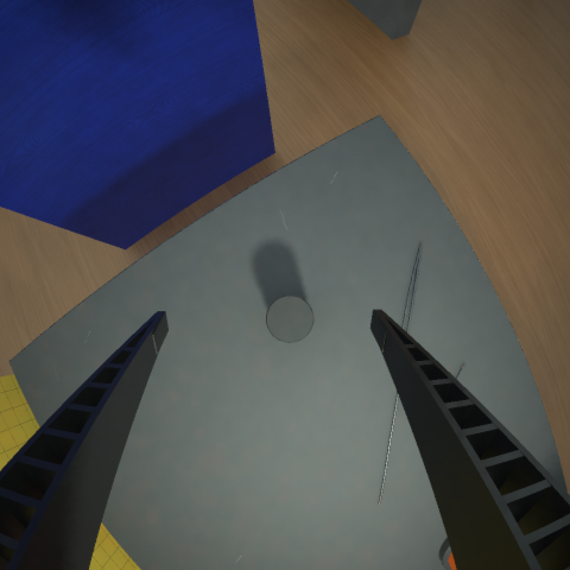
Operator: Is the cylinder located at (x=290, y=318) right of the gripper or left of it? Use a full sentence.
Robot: Aligning the TCP with the cylinder located at (x=290, y=318) requires a shift to the right.
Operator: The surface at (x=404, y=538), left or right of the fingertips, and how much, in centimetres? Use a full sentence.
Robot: The side offset from the fingertips to the surface at (x=404, y=538) works out to 18.3 centimetres right.
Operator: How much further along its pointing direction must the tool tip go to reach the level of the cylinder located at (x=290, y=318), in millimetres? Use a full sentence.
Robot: The cylinder located at (x=290, y=318) lies ahead of the gripper tips, along the gripper axis, by 150 millimetres.
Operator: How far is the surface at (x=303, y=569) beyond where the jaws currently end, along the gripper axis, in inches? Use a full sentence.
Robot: The forward distance from the fingertips along the tool axis to the surface at (x=303, y=569) is 1.8 inches.
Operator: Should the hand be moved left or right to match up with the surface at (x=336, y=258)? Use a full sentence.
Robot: The surface at (x=336, y=258) is positioned to the gripper's right.
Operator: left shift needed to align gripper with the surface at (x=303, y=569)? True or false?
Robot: False
